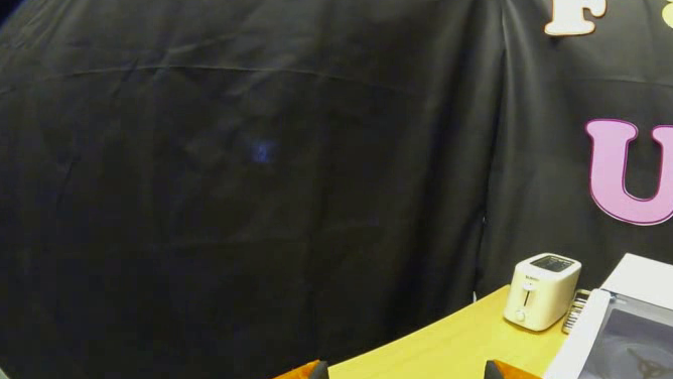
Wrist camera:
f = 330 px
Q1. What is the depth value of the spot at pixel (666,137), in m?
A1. 0.451

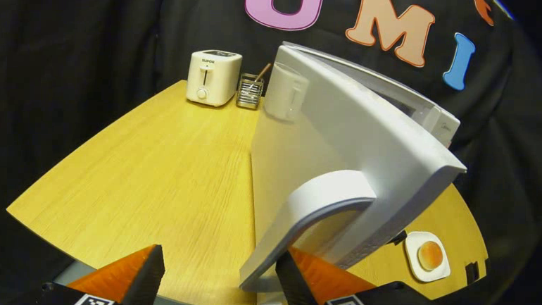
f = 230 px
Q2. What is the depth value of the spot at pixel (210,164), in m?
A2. 0.392

